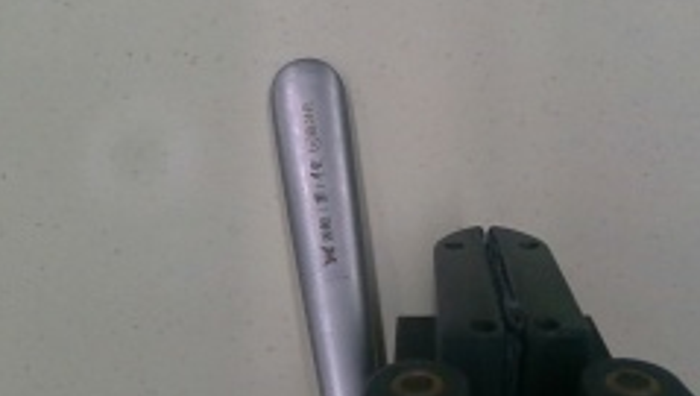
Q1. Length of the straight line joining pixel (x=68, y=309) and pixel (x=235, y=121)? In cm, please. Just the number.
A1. 4.6

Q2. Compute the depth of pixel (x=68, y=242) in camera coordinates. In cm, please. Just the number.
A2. 12.4

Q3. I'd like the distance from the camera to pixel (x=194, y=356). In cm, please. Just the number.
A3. 11.9

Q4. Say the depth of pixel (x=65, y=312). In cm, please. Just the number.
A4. 12.2

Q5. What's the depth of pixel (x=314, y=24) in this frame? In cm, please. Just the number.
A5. 12.8

